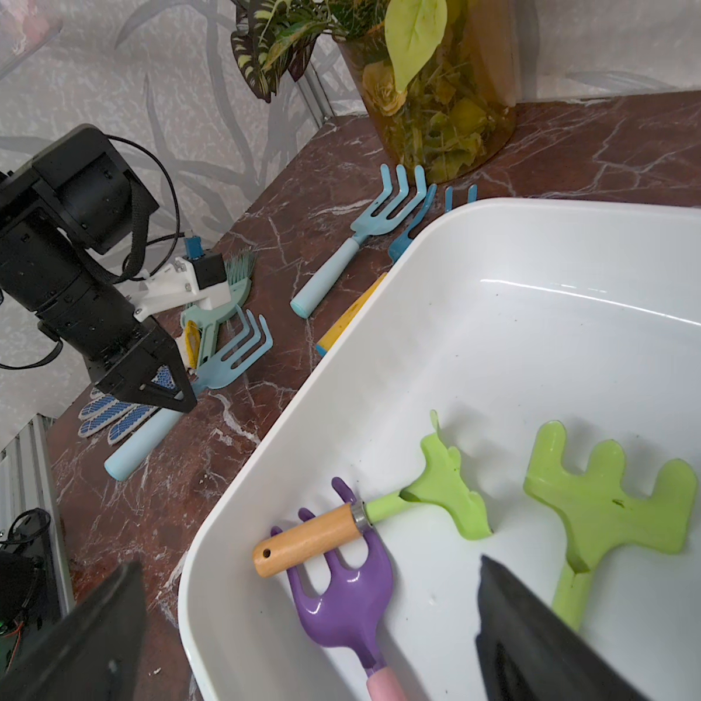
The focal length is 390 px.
fingertip move to the light blue hand rake @ (375, 222) (L/R, U/D, F/B): right 8 cm; up 1 cm; forward 42 cm
the wooden handle @ (328, 531) side relative to gripper (left/right): right
fingertip approach distance the wooden handle @ (328, 531): 13 cm
